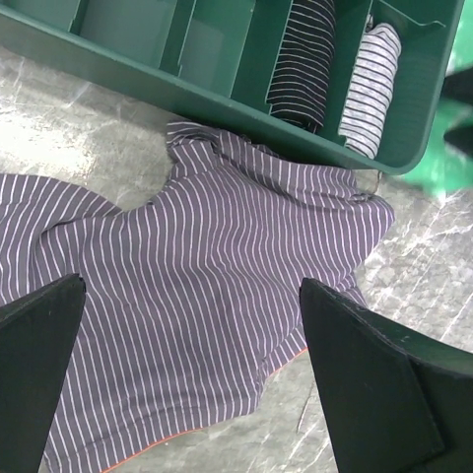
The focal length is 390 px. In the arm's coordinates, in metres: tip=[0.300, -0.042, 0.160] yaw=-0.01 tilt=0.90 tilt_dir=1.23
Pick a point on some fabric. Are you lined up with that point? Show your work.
Fabric: at (371, 89)
Spot straight below the gripper: (127, 254)
Gap right in the picture: about 0.166 m
Gap up in the picture: about 0.122 m
Picture right, in the arm's axes = (cos(yaw), sin(yaw)) = (cos(-0.01), sin(-0.01)) = (1.000, -0.010)
Picture up, in the arm's axes = (-sin(yaw), cos(yaw)) = (0.010, 1.000)
Move = gap right * picture right + gap up * picture up = 0.166 * (1.000, -0.010) + 0.122 * (0.010, 1.000) = (0.167, 0.120) m
New position = tip + move = (0.300, -0.042) + (0.167, 0.120) = (0.467, 0.078) m
Distance to move = sqrt(0.167^2 + 0.120^2) = 0.206 m
Lined up (within 0.02 m)? 0.206 >= 0.02, so no
